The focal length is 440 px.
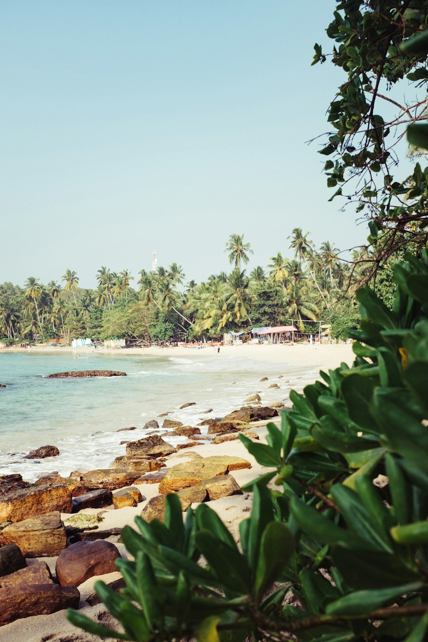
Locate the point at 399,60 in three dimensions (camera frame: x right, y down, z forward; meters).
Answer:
(1.25, -1.76, 2.97)

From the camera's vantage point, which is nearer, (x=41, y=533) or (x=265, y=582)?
(x=265, y=582)

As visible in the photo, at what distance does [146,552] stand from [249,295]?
50.3 meters

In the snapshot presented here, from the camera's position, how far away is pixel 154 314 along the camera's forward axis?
6303 cm

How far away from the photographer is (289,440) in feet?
2.64

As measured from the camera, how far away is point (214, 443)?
28.0ft

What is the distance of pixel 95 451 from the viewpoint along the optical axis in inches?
394

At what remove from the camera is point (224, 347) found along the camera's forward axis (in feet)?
168

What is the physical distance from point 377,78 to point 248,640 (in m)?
2.96

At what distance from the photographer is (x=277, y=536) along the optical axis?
56cm

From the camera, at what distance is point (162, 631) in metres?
0.56

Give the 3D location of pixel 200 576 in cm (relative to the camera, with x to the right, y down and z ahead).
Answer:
(-2, 36, 61)

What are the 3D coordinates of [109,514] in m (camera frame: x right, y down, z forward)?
(-1.17, 2.18, 4.96)

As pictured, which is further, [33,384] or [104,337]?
[104,337]

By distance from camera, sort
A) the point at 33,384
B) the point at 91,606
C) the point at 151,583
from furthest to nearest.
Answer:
the point at 33,384, the point at 91,606, the point at 151,583

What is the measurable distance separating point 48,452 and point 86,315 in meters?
70.5

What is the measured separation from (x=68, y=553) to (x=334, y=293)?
49.2 m

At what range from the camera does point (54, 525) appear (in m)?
3.97

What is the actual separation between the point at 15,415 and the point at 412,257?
17745 millimetres

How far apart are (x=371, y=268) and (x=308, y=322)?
160ft

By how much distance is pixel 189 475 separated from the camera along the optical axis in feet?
17.8

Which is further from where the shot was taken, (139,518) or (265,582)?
(139,518)

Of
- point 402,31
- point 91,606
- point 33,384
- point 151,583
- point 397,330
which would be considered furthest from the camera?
point 33,384
